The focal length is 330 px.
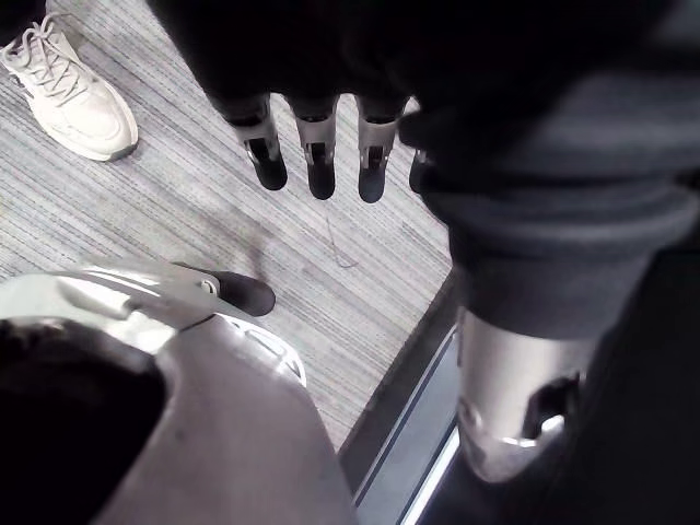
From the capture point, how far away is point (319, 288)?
62.4cm

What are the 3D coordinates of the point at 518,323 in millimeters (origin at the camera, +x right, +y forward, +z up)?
(36, 76, -12)

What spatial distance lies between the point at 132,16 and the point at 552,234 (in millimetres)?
738

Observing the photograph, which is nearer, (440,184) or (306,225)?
(440,184)

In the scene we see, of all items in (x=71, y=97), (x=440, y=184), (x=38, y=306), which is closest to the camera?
(x=440, y=184)

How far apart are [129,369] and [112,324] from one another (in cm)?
3.4

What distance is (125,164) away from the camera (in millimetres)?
529

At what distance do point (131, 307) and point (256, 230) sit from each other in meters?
0.46

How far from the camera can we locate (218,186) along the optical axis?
57.1 centimetres

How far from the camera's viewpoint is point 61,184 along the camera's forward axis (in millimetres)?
502

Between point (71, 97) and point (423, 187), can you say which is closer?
point (423, 187)

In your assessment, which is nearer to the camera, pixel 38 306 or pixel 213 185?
pixel 38 306

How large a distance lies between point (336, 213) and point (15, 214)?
48.6 centimetres

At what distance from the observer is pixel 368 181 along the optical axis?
0.18 m

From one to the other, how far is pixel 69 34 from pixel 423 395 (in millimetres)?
792

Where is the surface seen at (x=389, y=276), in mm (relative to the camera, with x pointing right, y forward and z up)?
(60, 671, -8)

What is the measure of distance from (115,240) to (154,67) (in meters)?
0.29

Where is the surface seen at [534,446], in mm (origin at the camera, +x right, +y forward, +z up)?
(48, 92, -48)

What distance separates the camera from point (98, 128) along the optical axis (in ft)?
1.64

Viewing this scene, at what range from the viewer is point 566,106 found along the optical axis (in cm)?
4.9

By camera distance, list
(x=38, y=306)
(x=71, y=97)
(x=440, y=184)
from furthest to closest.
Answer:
(x=71, y=97)
(x=38, y=306)
(x=440, y=184)

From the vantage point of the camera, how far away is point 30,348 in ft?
0.37

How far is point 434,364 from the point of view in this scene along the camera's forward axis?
55.0 cm
